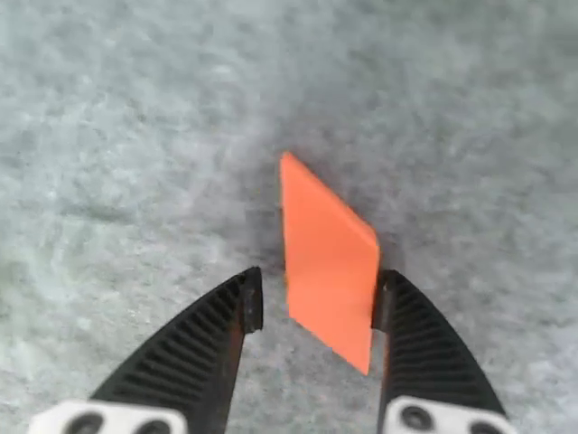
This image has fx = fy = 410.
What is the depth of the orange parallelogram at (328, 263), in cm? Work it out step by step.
Real size ~ 2.7 cm
Opposite edges: (285, 265), (378, 261)
Size in pixels = sqrt((378 - 285)**2 + (265 - 261)**2) = 93 px
Distance from the camera = focal length * real size / size in pixels = 410 * 2.7 / 93 = 11.9 cm
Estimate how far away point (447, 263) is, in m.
0.124
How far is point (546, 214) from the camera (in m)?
0.116
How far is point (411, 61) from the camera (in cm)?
10.0
